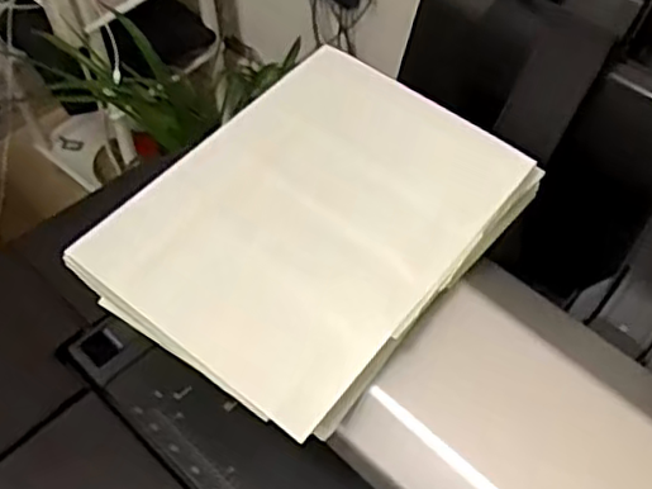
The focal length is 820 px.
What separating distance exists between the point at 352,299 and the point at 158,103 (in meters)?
0.892

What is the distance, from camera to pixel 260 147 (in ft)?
2.037

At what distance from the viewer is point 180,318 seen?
1.828 feet

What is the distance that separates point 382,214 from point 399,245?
0.088 feet

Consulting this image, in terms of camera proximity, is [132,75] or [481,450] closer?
[481,450]

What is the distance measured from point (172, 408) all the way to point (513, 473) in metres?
0.266

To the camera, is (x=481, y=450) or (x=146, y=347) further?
(x=146, y=347)

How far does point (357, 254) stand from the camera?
595 millimetres

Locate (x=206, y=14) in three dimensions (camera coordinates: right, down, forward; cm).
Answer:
(-21.6, -41.7, 149.4)

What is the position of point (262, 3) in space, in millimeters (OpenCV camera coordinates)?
(-116, -442, 1506)

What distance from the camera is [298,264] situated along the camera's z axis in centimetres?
58.6

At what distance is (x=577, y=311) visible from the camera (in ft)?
2.250

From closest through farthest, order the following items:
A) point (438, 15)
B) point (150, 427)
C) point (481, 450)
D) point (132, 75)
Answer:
point (481, 450) < point (150, 427) < point (438, 15) < point (132, 75)

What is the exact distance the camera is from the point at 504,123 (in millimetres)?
724

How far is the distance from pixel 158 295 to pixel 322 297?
0.369ft

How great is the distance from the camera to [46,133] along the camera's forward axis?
1868 millimetres

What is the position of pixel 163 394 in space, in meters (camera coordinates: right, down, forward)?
(-0.130, 0.120, 0.660)

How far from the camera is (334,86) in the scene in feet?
2.161

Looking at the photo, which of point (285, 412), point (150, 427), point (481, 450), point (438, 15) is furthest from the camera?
point (438, 15)

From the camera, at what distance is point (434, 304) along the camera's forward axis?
0.600 meters

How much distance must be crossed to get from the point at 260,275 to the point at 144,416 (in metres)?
0.171

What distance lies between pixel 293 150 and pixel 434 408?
0.218m

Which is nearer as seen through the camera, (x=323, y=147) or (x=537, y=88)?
(x=323, y=147)
